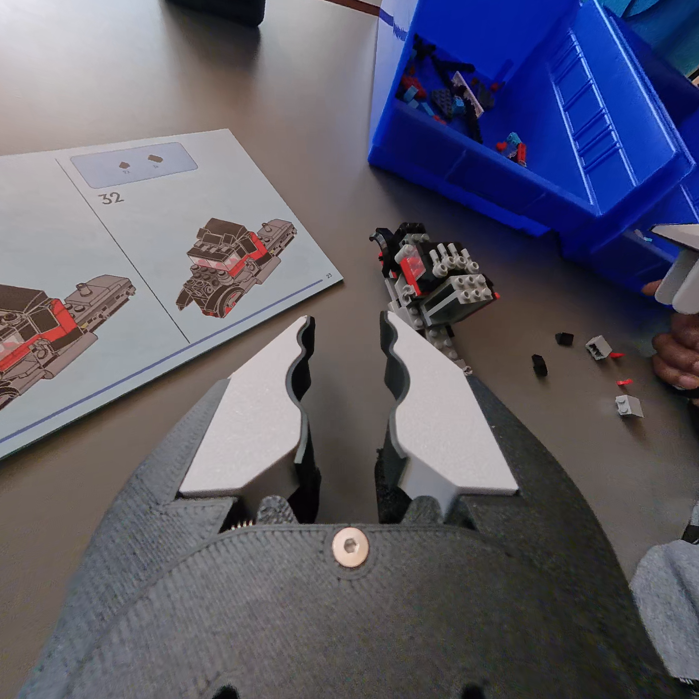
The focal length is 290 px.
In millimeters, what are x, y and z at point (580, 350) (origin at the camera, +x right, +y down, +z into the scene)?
(204, 1, 258)

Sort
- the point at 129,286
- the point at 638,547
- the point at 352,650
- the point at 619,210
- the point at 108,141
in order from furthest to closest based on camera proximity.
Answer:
the point at 619,210 → the point at 638,547 → the point at 108,141 → the point at 129,286 → the point at 352,650

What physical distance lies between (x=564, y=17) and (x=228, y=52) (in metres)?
0.379

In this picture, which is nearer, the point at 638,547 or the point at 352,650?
the point at 352,650

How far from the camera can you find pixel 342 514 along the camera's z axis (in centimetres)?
13.9

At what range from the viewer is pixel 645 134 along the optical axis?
0.228 meters

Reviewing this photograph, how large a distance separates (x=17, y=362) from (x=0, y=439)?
2.9 cm

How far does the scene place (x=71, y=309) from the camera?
0.126 metres

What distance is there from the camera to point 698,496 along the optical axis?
249 millimetres

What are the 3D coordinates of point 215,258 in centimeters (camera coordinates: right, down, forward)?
(-7.2, -4.9, 15.9)

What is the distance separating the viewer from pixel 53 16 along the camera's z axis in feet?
0.567

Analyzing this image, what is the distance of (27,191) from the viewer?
0.135 meters

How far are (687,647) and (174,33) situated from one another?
50.3cm

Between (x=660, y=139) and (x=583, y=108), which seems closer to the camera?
(x=660, y=139)

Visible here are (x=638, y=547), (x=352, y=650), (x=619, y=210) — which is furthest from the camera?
(x=619, y=210)

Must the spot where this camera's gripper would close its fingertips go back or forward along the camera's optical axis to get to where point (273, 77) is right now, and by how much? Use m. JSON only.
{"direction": "forward", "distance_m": 0.077}

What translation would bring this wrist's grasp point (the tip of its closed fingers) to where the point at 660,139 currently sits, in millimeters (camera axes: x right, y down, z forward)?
(231, -140, 65)

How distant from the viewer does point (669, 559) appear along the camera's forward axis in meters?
0.208

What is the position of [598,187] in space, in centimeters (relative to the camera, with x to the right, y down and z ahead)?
(21.1, -13.7, 24.9)

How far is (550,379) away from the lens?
0.229 meters

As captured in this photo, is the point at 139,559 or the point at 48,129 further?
the point at 48,129

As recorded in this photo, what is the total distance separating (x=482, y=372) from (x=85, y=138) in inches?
10.59

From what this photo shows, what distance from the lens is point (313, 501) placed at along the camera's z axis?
0.135 metres

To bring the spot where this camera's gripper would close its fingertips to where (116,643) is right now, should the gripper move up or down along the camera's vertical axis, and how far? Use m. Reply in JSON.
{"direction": "down", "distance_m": 0.057}

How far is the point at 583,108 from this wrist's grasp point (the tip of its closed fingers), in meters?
0.335

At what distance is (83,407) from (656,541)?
35.8 cm

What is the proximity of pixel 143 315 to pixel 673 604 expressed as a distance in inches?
13.95
